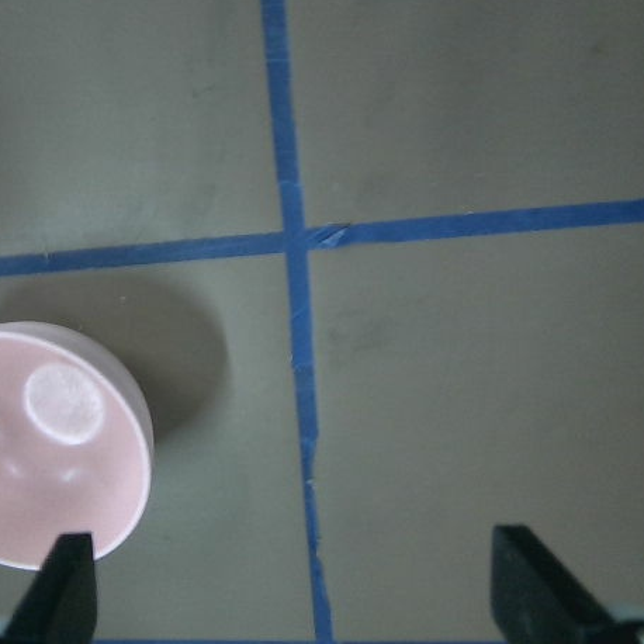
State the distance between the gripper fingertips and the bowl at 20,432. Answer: 22.3 centimetres, roughly.
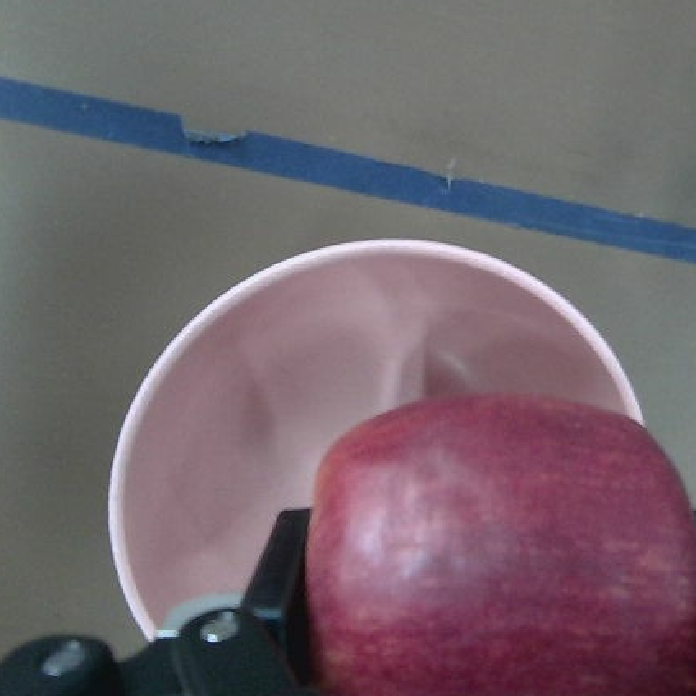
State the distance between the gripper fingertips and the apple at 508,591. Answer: 4.1 centimetres, roughly.
